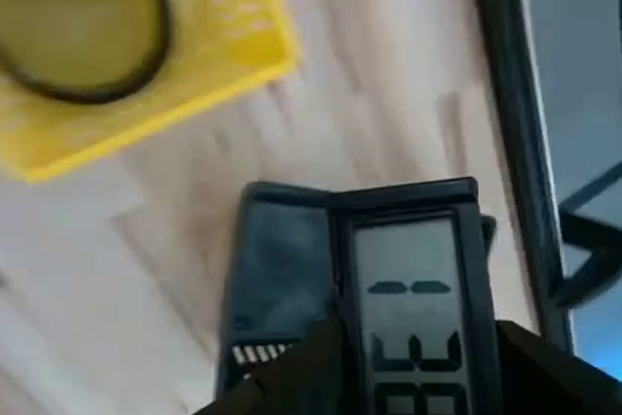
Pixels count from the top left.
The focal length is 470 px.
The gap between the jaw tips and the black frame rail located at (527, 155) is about 27.5 cm.
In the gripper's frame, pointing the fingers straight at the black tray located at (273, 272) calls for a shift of 6.0 cm left and 3.1 cm down.
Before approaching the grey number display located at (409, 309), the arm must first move 0.3 cm left and 1.1 cm up.
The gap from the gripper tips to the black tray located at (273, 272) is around 13.5 cm.
